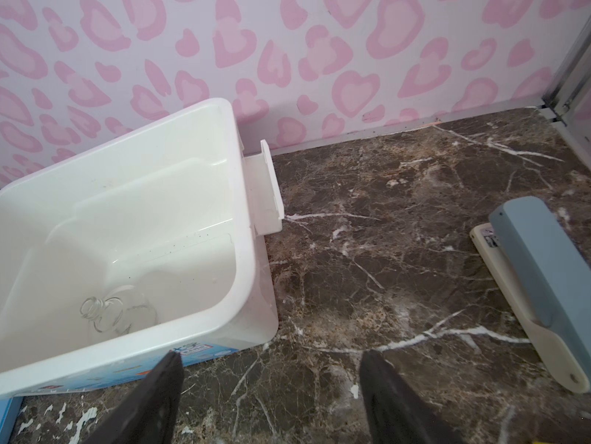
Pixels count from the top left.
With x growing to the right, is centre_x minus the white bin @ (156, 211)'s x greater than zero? yes
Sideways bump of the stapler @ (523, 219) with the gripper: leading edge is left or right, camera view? right
